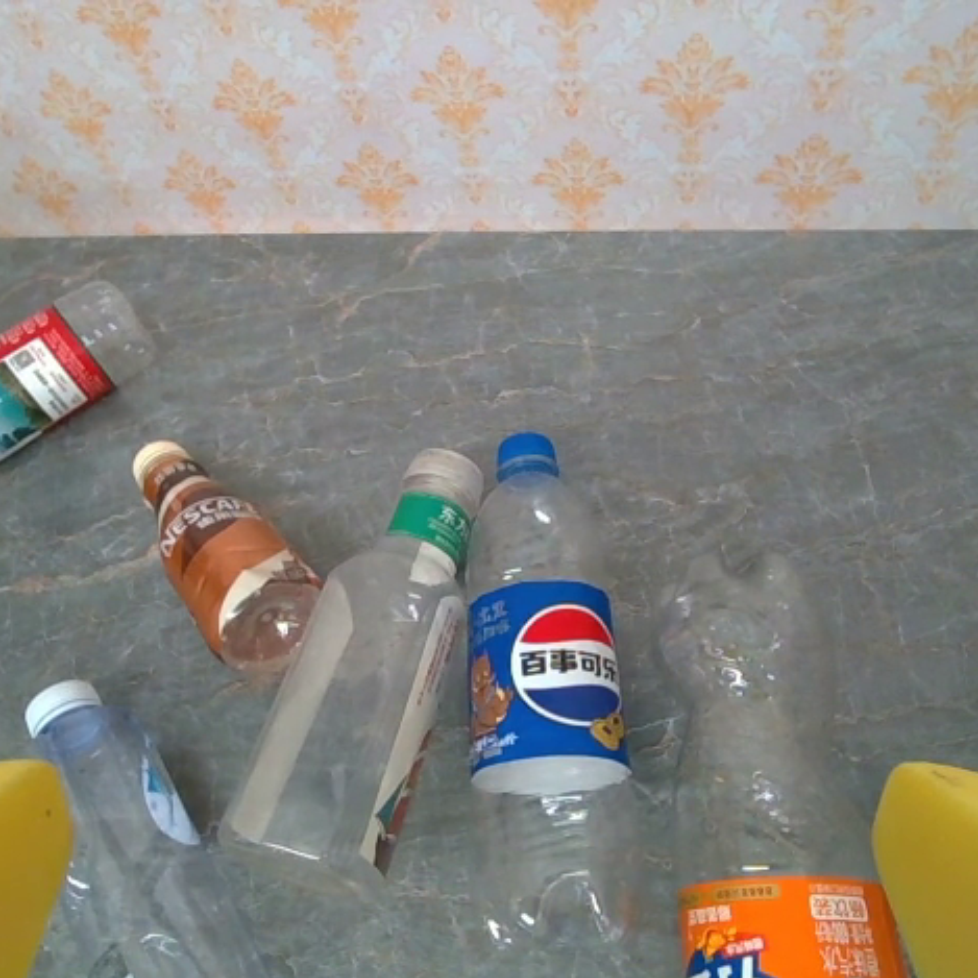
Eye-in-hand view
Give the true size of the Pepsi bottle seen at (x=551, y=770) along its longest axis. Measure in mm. 227 mm
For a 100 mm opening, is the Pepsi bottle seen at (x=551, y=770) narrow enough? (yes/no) yes
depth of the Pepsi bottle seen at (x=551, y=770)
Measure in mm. 305 mm
